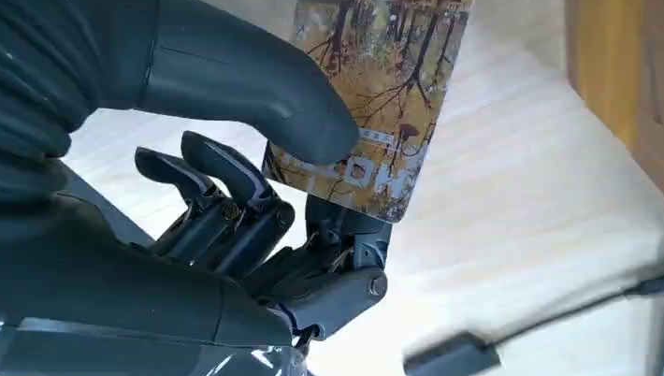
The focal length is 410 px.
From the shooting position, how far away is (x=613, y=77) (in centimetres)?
14.2

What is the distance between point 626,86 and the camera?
13.4 cm

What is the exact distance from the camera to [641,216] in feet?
0.835

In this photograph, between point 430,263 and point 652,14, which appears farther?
point 430,263

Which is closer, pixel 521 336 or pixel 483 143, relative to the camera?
pixel 483 143

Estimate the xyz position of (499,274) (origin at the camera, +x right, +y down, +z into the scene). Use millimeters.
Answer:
(124, 64, 291)

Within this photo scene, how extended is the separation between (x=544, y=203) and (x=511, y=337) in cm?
15.8

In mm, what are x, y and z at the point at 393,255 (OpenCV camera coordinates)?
(42, 46, 272)

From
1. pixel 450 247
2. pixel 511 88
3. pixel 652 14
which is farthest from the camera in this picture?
pixel 450 247

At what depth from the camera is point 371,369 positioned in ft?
1.243

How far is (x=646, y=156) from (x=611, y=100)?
0.027 metres

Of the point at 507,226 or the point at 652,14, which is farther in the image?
the point at 507,226

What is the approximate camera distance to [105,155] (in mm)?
213

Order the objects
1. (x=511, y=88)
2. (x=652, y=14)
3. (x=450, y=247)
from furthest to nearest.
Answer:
(x=450, y=247) > (x=511, y=88) > (x=652, y=14)

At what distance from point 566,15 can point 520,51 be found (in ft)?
0.074

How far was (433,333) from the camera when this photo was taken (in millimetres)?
340

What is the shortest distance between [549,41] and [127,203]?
234mm

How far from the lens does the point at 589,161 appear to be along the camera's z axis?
0.732ft

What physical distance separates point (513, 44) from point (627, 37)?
0.198 feet

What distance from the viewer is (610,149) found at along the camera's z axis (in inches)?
8.58

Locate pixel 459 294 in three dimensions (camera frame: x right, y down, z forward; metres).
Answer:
(0.098, 0.082, 0.306)

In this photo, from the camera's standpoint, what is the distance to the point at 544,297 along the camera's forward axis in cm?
31.2

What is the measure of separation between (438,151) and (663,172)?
0.344 feet
